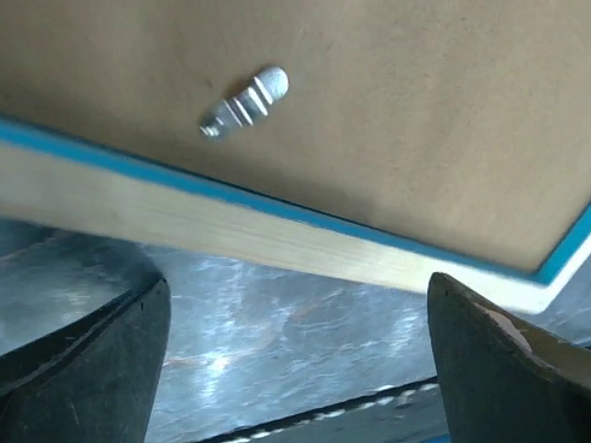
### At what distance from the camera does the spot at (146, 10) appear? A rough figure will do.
about 4 in

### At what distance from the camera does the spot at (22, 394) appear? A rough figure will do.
about 3 in

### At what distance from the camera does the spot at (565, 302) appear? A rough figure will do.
about 13 in

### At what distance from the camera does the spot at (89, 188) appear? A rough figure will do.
about 4 in

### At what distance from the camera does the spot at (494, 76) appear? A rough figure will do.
about 6 in

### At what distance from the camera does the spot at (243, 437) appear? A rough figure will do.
about 9 in

